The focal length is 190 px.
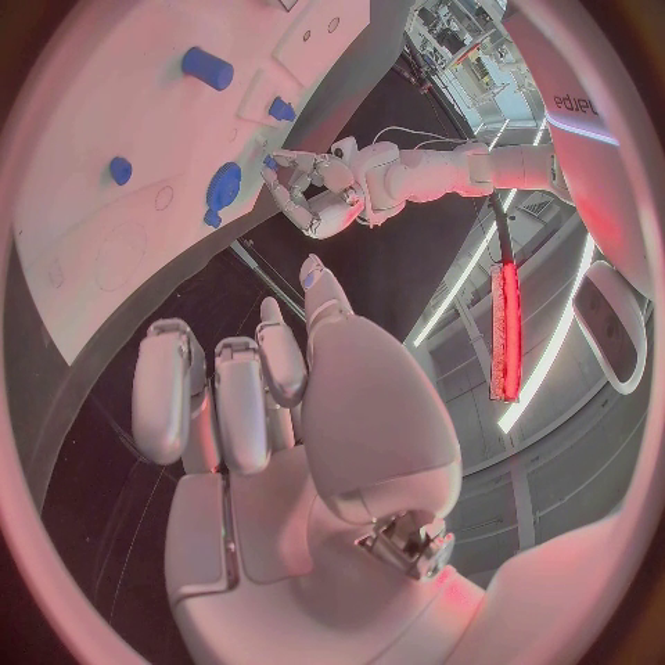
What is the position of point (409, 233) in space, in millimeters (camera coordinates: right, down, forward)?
(466, -441, 927)

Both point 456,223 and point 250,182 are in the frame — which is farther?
point 456,223

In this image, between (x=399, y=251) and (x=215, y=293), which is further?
(x=399, y=251)

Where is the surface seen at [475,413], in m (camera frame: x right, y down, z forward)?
(1.989, 0.863, 1.919)

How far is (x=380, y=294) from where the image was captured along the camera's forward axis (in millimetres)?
1059

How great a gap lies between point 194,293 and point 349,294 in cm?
78.3

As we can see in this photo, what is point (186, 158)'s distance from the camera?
0.411 ft

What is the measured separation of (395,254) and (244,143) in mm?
938

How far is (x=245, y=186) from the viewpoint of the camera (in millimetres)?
280

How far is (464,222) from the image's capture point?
35.34 inches

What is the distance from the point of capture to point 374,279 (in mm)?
1020

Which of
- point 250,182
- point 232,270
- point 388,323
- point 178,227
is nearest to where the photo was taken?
point 178,227

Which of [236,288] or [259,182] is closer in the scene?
[259,182]

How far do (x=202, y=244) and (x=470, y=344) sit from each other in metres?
3.103

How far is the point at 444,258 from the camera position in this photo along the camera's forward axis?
3.290 ft

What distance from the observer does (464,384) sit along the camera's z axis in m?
2.210

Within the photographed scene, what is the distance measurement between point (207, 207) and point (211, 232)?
61mm

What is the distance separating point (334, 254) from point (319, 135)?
21.72 inches

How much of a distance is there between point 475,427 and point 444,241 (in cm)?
208.6

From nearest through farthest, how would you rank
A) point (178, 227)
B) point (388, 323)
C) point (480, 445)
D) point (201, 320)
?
point (178, 227)
point (201, 320)
point (388, 323)
point (480, 445)

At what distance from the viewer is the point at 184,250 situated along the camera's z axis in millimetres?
223

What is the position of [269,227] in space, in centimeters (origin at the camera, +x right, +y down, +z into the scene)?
(-28.5, -42.3, 86.8)

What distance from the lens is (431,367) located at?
262.9 centimetres
